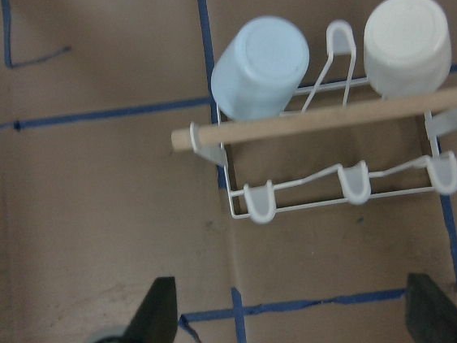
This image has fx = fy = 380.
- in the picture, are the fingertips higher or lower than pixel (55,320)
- higher
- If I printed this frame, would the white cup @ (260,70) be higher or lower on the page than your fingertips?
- higher
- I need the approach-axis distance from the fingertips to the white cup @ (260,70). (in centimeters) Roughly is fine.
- approx. 12 centimeters
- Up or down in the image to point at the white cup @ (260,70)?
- up
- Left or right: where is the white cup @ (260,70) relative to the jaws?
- left
